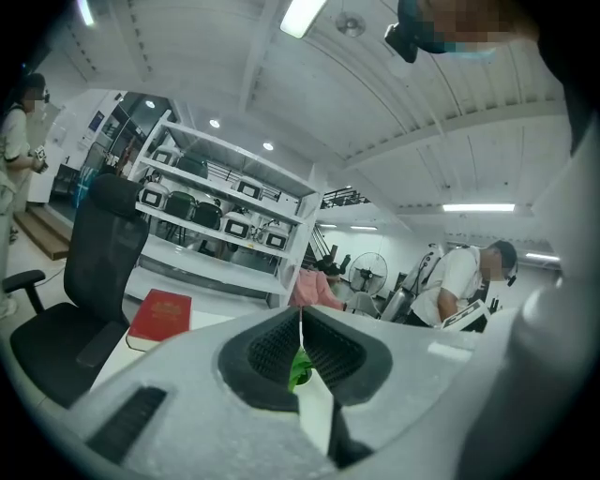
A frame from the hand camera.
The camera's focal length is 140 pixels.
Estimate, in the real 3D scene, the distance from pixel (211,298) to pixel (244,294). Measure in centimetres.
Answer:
49.7
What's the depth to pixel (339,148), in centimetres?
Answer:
220.3
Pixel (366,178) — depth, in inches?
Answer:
108.4
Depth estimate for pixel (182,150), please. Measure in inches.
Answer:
53.1
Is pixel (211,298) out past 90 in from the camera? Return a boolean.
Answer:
False
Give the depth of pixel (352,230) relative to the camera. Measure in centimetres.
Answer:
626.0
